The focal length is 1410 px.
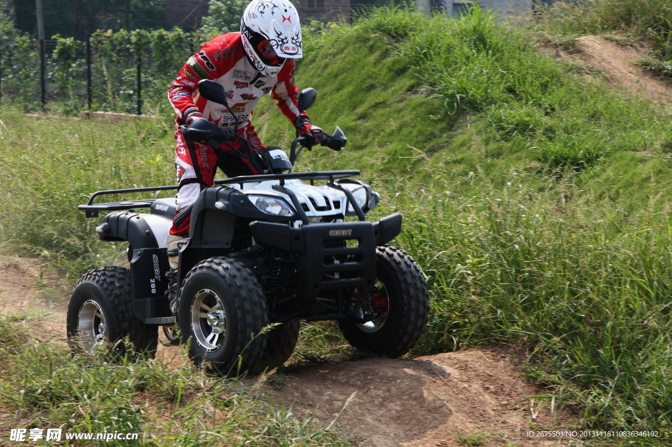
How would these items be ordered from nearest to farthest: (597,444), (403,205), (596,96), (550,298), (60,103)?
1. (597,444)
2. (550,298)
3. (403,205)
4. (596,96)
5. (60,103)

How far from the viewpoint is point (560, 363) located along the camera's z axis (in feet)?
26.5

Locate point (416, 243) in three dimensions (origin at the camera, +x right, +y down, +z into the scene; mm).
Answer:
(616, 155, 10781)

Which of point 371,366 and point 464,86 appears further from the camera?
point 464,86

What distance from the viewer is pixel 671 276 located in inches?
336

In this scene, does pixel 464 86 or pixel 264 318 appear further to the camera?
pixel 464 86

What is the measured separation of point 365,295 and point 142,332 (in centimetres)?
166

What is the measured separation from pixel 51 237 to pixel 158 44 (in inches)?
676

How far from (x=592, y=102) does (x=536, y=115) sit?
37.2 inches

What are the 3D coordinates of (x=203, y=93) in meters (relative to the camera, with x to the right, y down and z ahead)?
(-0.72, -0.71, 7.72)

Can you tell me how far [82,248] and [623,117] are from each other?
6349mm

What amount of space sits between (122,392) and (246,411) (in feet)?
1.98

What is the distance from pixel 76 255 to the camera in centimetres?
1423

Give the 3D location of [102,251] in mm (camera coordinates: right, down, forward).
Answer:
(-2294, 271, 13867)

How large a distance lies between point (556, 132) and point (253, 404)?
942cm

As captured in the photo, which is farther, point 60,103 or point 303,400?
point 60,103

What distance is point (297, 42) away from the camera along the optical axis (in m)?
8.02

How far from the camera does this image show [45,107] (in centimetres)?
2398

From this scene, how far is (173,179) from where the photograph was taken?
15.5 m

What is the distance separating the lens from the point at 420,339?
380 inches

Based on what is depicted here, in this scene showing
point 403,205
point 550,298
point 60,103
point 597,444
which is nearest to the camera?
point 597,444

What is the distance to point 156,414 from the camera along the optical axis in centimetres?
665

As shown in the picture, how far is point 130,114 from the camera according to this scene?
25.3m
